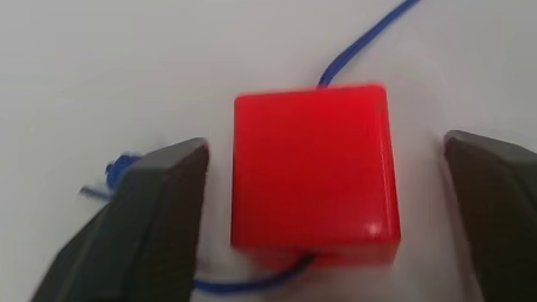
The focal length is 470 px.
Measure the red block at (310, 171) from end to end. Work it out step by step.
Real size ≈ 3.9 cm
Opposite edges: (304, 89), (318, 268)
Size in the image = √((318 - 304)² + (268 - 89)²) = 180 px
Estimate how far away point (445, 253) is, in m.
0.099
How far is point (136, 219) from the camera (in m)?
0.065
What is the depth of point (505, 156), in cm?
7.6
